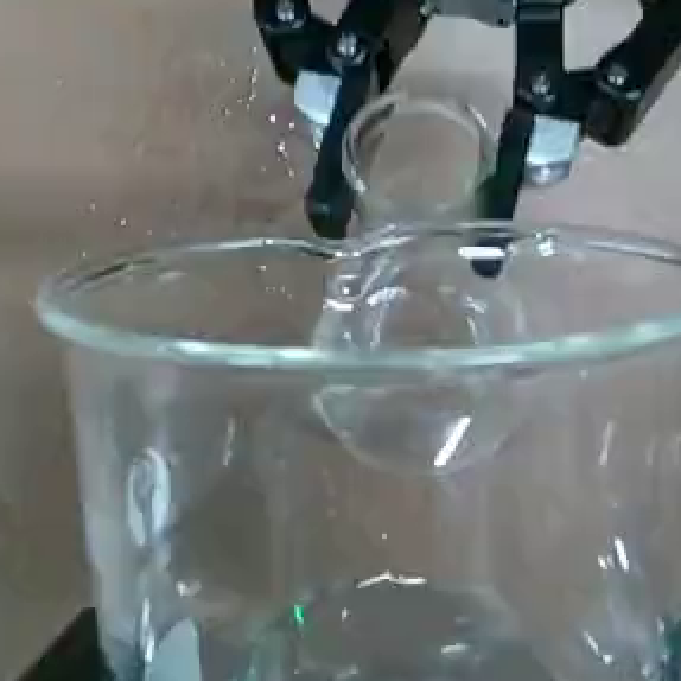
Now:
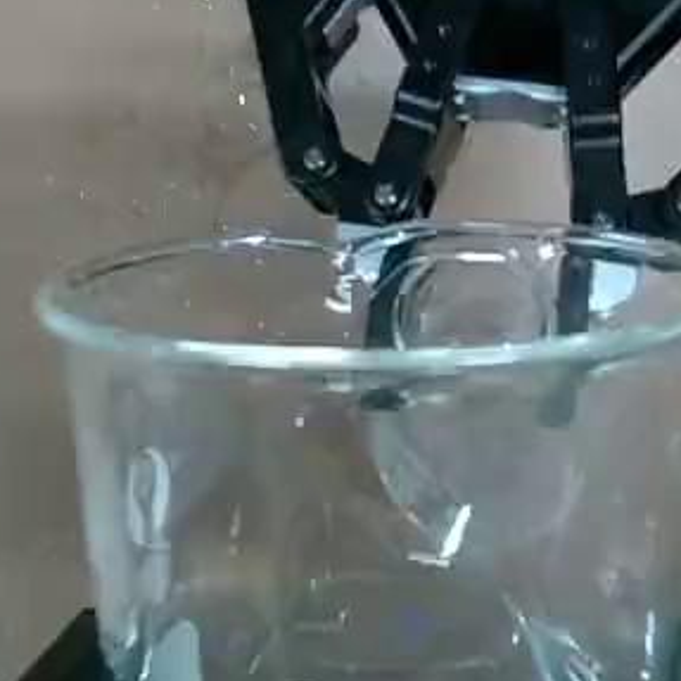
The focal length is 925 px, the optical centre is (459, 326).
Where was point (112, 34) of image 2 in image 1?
[157, 74]
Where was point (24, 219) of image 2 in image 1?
[62, 240]
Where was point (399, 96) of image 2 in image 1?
moved
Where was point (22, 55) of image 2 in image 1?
[70, 88]
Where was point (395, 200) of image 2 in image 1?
moved
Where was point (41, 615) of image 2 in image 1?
[52, 624]
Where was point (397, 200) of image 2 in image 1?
moved
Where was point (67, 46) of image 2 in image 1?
[113, 82]
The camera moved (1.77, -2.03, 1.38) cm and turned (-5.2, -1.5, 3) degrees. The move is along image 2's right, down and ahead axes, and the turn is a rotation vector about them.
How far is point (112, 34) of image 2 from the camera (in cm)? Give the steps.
Match in image 1: (157, 74)
Lens distortion: small
Corrected for the turn = (157, 74) rotated by (5.2, 1.5, -3) degrees = (160, 0)
Parallax in x = 160 − 112 = 48 px
Pixels from centre = 160 − 459 = -299 px
Depth = (focal length × move right − pixels from centre × move ahead) / parallax = (925 × 1.77 − (-299) × 1.38) / 48 = (1637.25 − (-412.62)) / 48 = 2049.87 / 48 = 42.7 cm
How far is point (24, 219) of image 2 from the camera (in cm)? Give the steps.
Match in image 1: (62, 240)
Lens distortion: small
Corrected for the turn = (62, 240) rotated by (5.2, 1.5, -3) degrees = (80, 176)
Parallax in x = 80 − 24 = 56 px
Pixels from centre = 80 − 459 = -379 px
Depth = (focal length × move right − pixels from centre × move ahead) / parallax = (925 × 1.77 − (-379) × 1.38) / 56 = (1637.25 − (-523.02)) / 56 = 2160.27 / 56 = 38.6 cm
